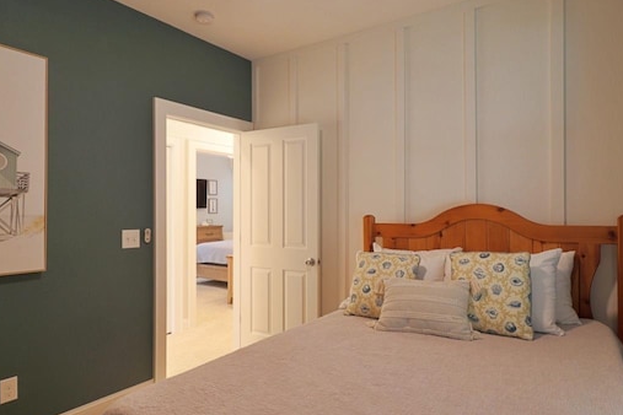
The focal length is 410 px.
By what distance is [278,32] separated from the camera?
3.20 m

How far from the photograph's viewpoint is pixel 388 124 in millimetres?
3050

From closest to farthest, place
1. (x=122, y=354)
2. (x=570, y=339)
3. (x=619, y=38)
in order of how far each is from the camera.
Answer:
(x=570, y=339), (x=619, y=38), (x=122, y=354)

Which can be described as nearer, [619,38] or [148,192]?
[619,38]

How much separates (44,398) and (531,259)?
9.37 feet

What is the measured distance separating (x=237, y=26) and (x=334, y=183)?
55.1 inches

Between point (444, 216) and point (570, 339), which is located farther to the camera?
point (444, 216)

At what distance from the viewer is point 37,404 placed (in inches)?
91.5

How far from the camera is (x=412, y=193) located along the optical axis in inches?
116

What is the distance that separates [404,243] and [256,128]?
5.87ft

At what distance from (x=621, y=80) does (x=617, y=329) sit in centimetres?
139

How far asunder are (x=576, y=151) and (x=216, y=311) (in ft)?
14.7

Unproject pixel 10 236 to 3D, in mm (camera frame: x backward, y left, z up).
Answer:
(-2210, 1603, -156)

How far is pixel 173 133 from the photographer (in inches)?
175

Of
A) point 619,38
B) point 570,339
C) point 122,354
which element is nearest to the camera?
point 570,339

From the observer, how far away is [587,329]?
2011 millimetres

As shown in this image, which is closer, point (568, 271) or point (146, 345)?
point (568, 271)

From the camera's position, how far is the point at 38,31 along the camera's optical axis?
92.9 inches

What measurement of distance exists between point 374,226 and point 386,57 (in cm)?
128

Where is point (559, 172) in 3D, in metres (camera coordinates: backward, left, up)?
(-2.39, -1.49, 0.21)

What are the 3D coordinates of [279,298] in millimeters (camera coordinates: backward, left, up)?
(-3399, 265, -770)

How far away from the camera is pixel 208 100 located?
336 centimetres

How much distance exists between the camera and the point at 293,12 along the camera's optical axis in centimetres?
288
